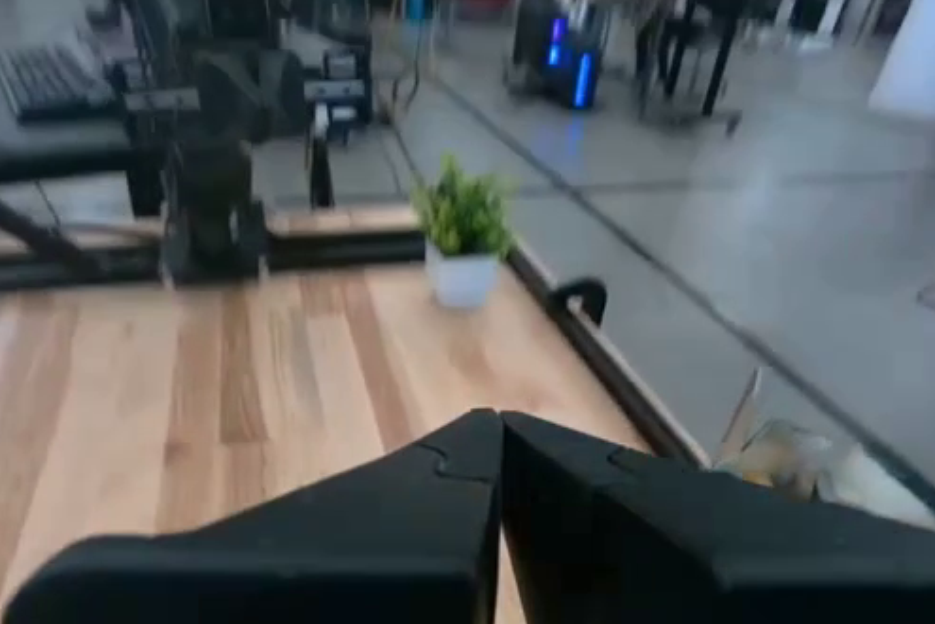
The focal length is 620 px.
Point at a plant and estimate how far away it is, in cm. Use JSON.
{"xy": [459, 205], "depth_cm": 62.8}
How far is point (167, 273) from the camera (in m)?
0.69
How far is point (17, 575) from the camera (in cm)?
39.6
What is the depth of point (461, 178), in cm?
63.0
